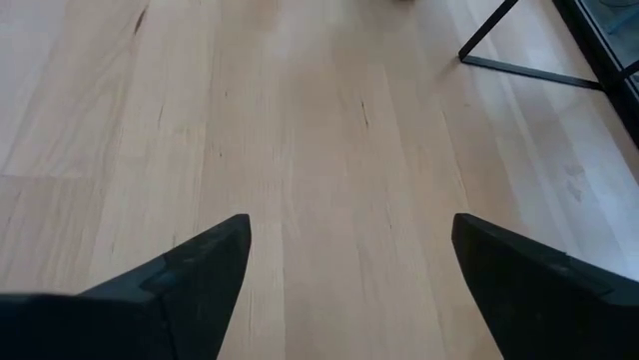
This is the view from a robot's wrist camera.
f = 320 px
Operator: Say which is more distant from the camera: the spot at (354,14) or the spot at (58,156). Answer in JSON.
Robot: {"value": "spot at (354,14)"}
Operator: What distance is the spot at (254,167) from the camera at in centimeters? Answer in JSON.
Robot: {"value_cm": 20.5}
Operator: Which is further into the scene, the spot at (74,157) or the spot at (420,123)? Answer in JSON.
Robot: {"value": "spot at (420,123)"}
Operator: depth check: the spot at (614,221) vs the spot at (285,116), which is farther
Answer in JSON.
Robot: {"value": "spot at (614,221)"}
